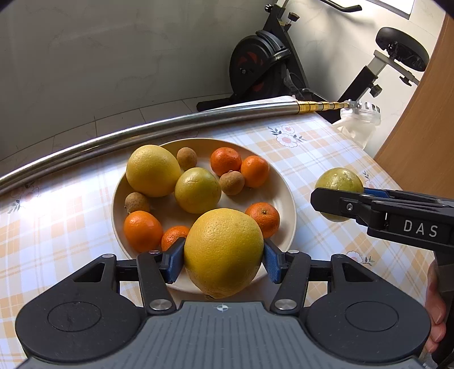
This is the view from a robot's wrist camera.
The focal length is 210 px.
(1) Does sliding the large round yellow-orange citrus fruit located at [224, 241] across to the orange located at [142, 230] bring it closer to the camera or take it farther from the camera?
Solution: Farther.
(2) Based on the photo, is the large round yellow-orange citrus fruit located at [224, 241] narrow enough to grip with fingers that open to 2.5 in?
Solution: Yes.
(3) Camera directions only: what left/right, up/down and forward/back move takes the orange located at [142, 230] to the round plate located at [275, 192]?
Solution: 5.2 in to the right; 1.3 in up; 2.9 in forward.
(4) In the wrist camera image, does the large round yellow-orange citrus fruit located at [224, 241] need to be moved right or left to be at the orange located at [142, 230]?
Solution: Left.
